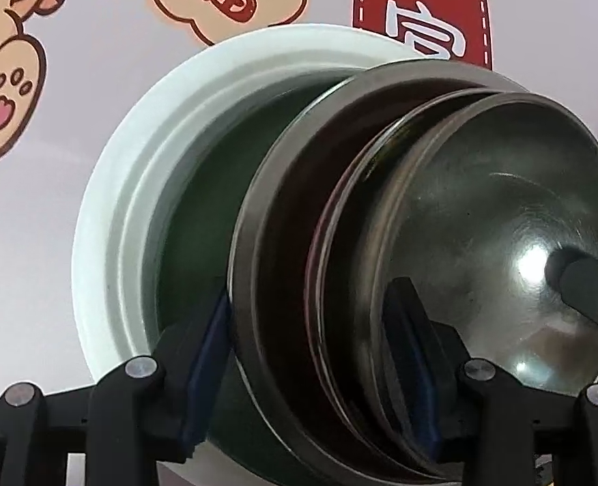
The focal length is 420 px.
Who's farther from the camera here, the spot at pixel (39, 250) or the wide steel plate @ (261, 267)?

spot at pixel (39, 250)

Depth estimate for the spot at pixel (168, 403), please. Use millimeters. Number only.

77

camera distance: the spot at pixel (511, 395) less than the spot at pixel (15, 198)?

Yep.

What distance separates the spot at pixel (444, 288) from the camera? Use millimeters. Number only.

134

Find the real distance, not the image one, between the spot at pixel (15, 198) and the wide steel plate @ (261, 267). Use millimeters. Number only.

124

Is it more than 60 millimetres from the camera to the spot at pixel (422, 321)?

Yep.

